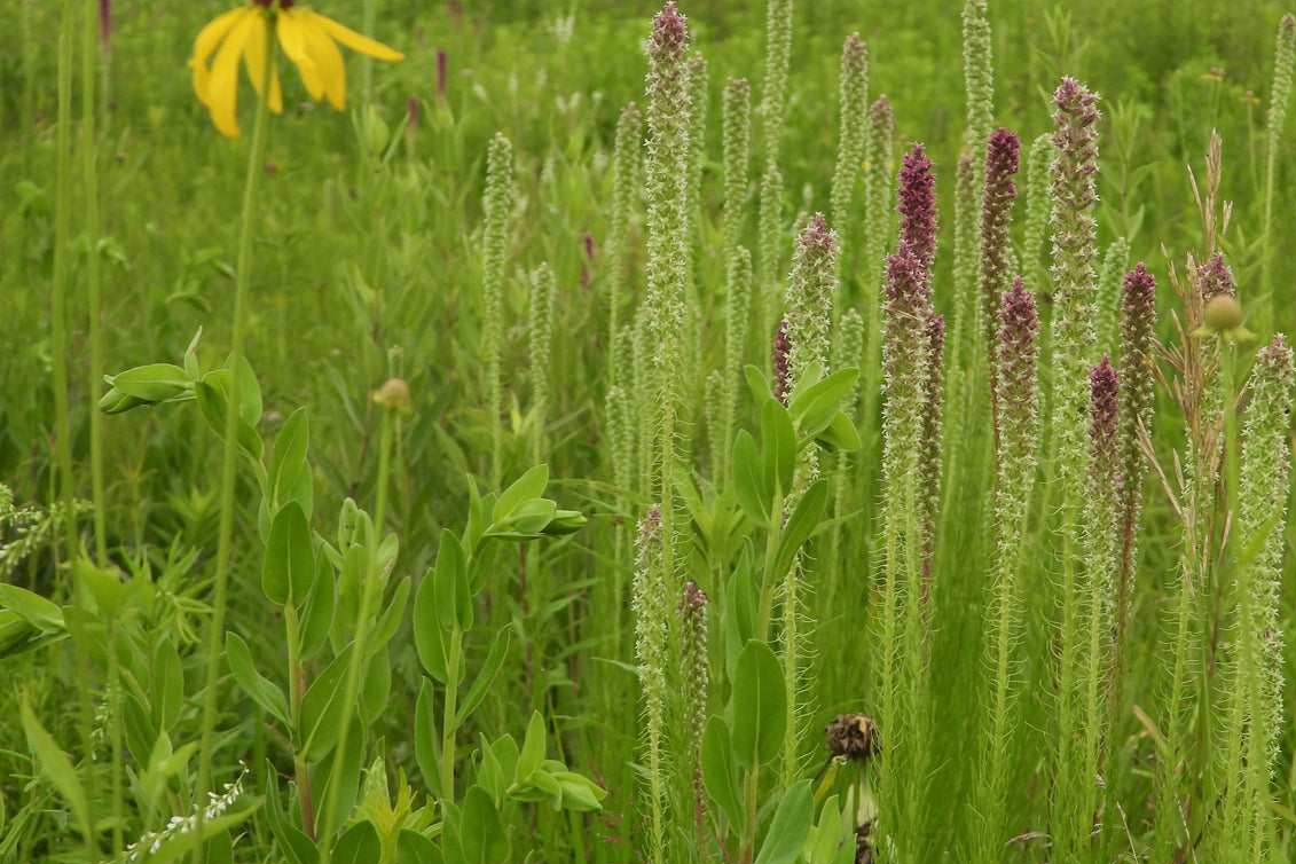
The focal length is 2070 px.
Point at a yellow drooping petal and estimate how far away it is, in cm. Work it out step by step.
Pixel: (229, 73)
Endpoints: (216, 127), (244, 9)
Apparent size = sqrt((244 - 216)^2 + (127 - 9)^2) = 121 px
Actual size ≈ 4.4 cm
Depth = focal length * actual size / apparent size = 2070 * 4.4 / 121 = 75.3 cm
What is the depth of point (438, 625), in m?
1.004
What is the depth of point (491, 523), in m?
1.015
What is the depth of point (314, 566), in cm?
97.0
